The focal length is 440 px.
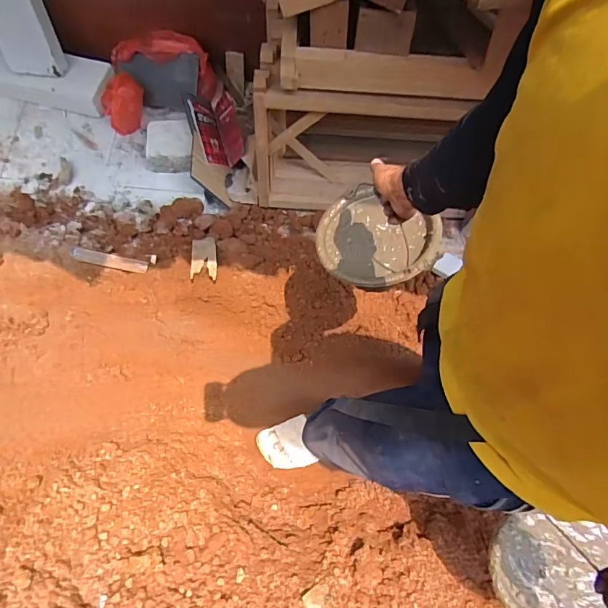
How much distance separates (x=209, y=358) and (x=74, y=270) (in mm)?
547

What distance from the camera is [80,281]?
1432mm

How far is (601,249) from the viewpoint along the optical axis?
210 mm

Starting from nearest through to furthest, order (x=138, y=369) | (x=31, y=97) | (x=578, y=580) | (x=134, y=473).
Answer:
1. (x=578, y=580)
2. (x=134, y=473)
3. (x=138, y=369)
4. (x=31, y=97)

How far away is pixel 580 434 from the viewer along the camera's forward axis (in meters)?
0.245

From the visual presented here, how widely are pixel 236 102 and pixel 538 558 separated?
200.9cm

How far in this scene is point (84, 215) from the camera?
1660 millimetres

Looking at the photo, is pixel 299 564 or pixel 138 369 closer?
pixel 299 564

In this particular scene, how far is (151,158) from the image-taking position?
1.748 m

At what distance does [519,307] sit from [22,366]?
131.1cm

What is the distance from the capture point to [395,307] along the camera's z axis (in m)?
1.613

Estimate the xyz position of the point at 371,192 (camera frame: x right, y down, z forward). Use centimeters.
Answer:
(15.5, -25.7, 101.6)

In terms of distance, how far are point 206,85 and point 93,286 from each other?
42.53 inches

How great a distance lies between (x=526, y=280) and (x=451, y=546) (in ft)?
3.215

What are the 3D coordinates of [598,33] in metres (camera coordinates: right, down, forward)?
(0.138, -0.126, 0.206)

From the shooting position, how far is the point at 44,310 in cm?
133.4

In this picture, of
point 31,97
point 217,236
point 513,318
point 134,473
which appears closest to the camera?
point 513,318

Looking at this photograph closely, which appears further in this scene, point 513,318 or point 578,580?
point 578,580

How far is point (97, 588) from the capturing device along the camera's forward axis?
90.7 cm

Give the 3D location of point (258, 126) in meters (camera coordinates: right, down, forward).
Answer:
(-0.160, -0.626, 1.557)

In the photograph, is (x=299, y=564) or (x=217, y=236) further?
(x=217, y=236)

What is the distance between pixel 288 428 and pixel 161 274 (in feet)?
2.117

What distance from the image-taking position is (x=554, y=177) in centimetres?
22.2
